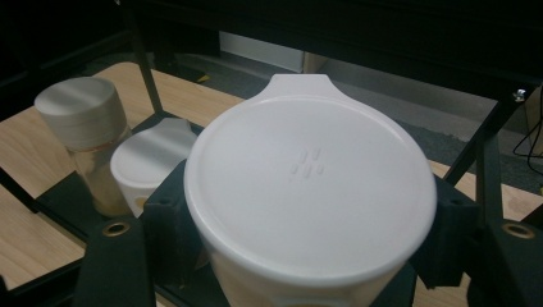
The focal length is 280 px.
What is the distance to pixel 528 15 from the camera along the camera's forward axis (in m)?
0.175

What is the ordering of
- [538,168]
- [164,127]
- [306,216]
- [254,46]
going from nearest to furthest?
[306,216] < [164,127] < [538,168] < [254,46]

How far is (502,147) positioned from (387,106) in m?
0.609

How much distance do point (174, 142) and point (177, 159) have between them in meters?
0.017

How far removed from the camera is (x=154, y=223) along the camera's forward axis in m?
0.072

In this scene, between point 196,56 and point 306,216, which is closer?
point 306,216

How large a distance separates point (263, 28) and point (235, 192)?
0.227 m

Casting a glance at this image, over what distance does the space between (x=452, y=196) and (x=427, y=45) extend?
0.175m

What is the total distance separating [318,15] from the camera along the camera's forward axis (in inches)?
9.05

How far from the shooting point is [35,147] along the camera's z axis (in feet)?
1.397

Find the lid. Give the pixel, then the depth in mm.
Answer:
(310, 173), 74 mm

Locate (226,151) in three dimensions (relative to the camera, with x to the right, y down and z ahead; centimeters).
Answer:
(-1.3, -0.1, 8.0)

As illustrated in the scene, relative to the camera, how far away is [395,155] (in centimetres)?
7.9

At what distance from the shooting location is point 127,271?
5.4cm

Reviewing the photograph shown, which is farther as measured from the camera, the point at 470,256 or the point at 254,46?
the point at 254,46

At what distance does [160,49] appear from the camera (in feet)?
5.222

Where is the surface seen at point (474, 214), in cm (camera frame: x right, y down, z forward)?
(5.3, 1.6, 7.3)

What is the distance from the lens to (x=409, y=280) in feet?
0.892
